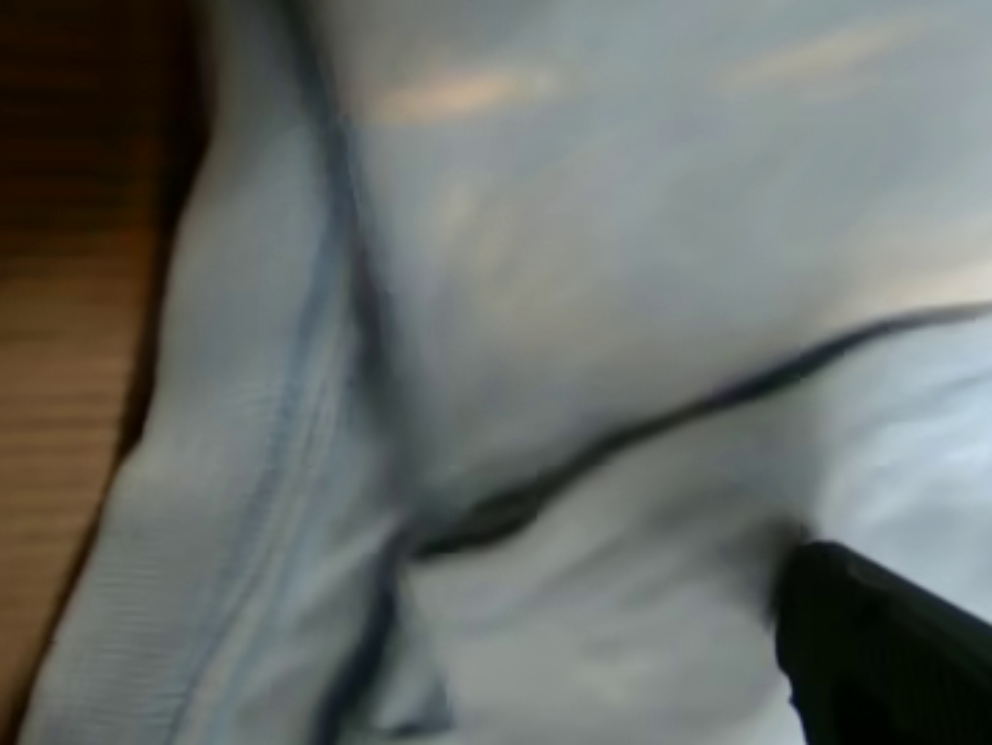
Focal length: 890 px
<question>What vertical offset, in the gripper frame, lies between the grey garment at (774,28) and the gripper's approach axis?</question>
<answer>Just 6cm up.</answer>
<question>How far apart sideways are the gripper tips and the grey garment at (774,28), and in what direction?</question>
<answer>My estimate is 4cm to the right.</answer>
